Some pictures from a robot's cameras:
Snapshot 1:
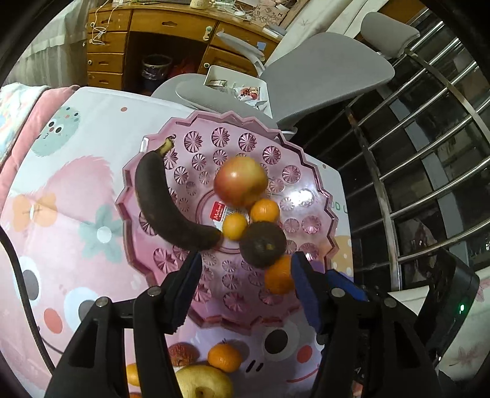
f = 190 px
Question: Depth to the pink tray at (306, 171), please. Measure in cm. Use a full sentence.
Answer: Along the camera's viewing axis, the pink tray at (306, 171) is 28.2 centimetres out.

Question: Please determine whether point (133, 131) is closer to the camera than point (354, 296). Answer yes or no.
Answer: no

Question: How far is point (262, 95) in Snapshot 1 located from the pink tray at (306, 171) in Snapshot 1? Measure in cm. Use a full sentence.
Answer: The distance from point (262, 95) in Snapshot 1 to the pink tray at (306, 171) in Snapshot 1 is 54.7 centimetres.

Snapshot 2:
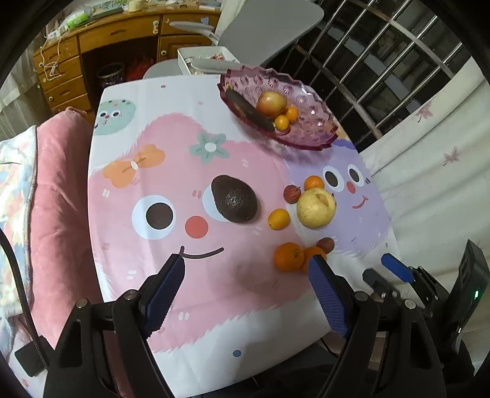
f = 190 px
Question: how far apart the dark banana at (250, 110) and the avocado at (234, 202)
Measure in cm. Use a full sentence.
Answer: Going straight from the dark banana at (250, 110) to the avocado at (234, 202) covers 17.1 centimetres.

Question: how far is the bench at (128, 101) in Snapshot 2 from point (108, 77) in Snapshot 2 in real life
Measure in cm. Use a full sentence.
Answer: distance from point (108, 77) in Snapshot 2 to the bench at (128, 101) in Snapshot 2 is roughly 111.4 centimetres

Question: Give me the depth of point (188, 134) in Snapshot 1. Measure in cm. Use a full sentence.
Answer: By my estimate, point (188, 134) in Snapshot 1 is 22.5 centimetres from the camera.

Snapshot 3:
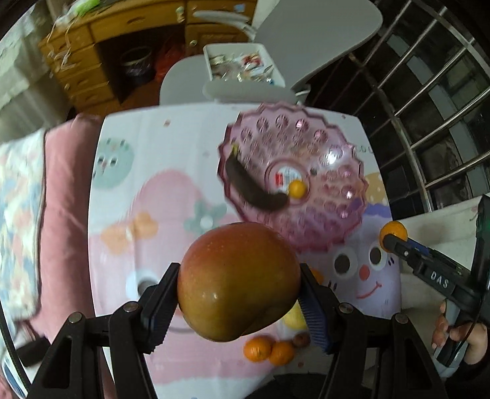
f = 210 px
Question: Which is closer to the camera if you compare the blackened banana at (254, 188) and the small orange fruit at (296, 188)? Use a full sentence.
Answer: Of the two, the blackened banana at (254, 188) and the small orange fruit at (296, 188), the one nearest the camera is the blackened banana.

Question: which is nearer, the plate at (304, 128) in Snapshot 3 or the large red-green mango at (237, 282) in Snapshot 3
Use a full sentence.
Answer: Of the plate at (304, 128) in Snapshot 3 and the large red-green mango at (237, 282) in Snapshot 3, the lower depth value goes to the large red-green mango.

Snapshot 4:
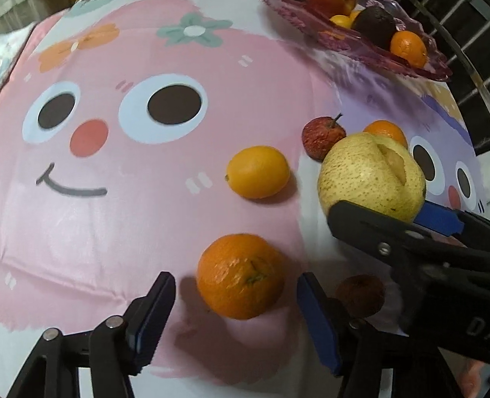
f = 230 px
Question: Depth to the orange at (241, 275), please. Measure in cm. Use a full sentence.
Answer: Along the camera's viewing axis, the orange at (241, 275) is 10.0 centimetres out.

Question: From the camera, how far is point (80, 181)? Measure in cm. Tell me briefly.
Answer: The camera is separated from point (80, 181) by 13.3 centimetres.

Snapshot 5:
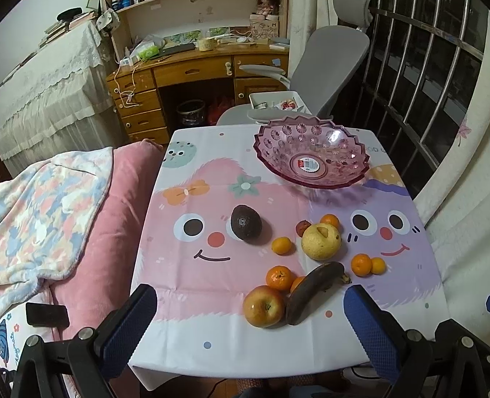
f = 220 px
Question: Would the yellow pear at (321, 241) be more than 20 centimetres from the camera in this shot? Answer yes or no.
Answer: yes

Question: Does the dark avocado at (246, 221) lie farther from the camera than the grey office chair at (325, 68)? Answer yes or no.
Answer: no

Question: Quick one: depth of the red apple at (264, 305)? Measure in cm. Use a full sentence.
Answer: The red apple at (264, 305) lies at roughly 29.7 centimetres from the camera.

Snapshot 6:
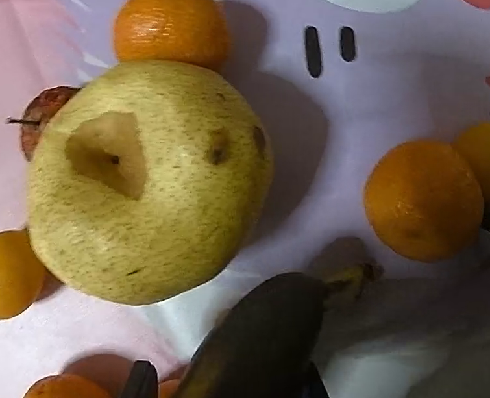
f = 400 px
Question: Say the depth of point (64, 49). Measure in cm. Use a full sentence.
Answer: From the viewpoint of this photo, point (64, 49) is 15.0 centimetres away.

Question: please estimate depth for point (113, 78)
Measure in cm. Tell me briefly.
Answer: The camera is separated from point (113, 78) by 9.8 centimetres.

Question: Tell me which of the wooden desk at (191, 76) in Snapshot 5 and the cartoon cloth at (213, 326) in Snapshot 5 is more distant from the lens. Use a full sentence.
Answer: Of the two, the wooden desk at (191, 76) in Snapshot 5 and the cartoon cloth at (213, 326) in Snapshot 5, the farther is the wooden desk.

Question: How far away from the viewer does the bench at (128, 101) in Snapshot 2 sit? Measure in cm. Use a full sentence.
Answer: The bench at (128, 101) in Snapshot 2 is at a depth of 31.0 centimetres.

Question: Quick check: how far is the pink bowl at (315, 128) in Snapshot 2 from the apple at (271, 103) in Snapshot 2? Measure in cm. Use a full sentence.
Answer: The pink bowl at (315, 128) in Snapshot 2 and the apple at (271, 103) in Snapshot 2 sit about 12.6 centimetres from each other.

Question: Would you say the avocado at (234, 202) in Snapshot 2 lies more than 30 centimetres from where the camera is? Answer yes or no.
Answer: no

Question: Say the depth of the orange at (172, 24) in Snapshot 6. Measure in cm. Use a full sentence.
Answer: From the lens, the orange at (172, 24) in Snapshot 6 is about 11.5 centimetres away.

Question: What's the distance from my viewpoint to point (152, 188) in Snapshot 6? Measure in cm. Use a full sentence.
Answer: Point (152, 188) in Snapshot 6 has a depth from the camera of 9.0 centimetres.

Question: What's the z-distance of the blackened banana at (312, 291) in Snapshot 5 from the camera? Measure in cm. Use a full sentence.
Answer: The distance between the camera and the blackened banana at (312, 291) in Snapshot 5 comes out to 30.2 centimetres.

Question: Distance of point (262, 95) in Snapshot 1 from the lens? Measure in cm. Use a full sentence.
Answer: From the lens, point (262, 95) in Snapshot 1 is about 65.9 centimetres away.

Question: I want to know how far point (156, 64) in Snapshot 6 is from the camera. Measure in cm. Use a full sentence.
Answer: The camera is separated from point (156, 64) in Snapshot 6 by 10.0 centimetres.

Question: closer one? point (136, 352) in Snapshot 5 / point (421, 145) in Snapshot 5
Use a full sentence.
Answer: Of point (136, 352) in Snapshot 5 and point (421, 145) in Snapshot 5, the lower depth value goes to point (136, 352) in Snapshot 5.

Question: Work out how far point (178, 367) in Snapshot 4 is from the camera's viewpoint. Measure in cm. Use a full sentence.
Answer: Relative to the camera, point (178, 367) in Snapshot 4 sits at a depth of 11.2 centimetres.

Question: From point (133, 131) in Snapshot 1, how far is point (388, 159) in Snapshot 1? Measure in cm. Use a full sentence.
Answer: The distance separating point (133, 131) in Snapshot 1 and point (388, 159) in Snapshot 1 is roughly 62.1 centimetres.

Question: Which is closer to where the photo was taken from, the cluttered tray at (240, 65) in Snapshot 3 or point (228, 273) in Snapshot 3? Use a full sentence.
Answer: The nearer to the camera, of the cluttered tray at (240, 65) in Snapshot 3 and point (228, 273) in Snapshot 3, is point (228, 273) in Snapshot 3.

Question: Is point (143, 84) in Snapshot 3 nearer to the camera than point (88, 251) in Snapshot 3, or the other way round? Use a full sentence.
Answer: Between point (88, 251) in Snapshot 3 and point (143, 84) in Snapshot 3, the lens is nearest to point (88, 251) in Snapshot 3.

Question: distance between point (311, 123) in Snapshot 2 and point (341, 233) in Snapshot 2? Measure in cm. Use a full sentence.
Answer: The distance from point (311, 123) in Snapshot 2 to point (341, 233) in Snapshot 2 is 26.3 centimetres.

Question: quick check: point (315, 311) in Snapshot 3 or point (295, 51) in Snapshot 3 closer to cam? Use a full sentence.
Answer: Comparing point (315, 311) in Snapshot 3 and point (295, 51) in Snapshot 3, the smaller distance from the camera belongs to point (315, 311) in Snapshot 3.

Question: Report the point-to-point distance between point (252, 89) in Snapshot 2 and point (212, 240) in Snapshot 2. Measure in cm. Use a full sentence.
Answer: The distance separating point (252, 89) in Snapshot 2 and point (212, 240) in Snapshot 2 is roughly 36.4 centimetres.

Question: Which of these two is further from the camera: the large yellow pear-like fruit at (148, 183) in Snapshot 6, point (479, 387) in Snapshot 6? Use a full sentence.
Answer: Out of the large yellow pear-like fruit at (148, 183) in Snapshot 6 and point (479, 387) in Snapshot 6, the one further from the camera is point (479, 387) in Snapshot 6.

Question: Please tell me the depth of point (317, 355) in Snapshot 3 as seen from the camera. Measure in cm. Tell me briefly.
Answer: Point (317, 355) in Snapshot 3 is at a depth of 29.2 centimetres.

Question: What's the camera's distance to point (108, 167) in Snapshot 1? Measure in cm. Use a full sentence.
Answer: Looking through the camera, point (108, 167) in Snapshot 1 is about 21.2 centimetres away.

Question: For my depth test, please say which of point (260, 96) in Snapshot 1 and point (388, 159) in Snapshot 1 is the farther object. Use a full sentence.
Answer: Between point (260, 96) in Snapshot 1 and point (388, 159) in Snapshot 1, the more distant from the lens is point (260, 96) in Snapshot 1.

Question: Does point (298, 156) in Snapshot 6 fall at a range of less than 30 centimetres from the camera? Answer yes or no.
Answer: yes

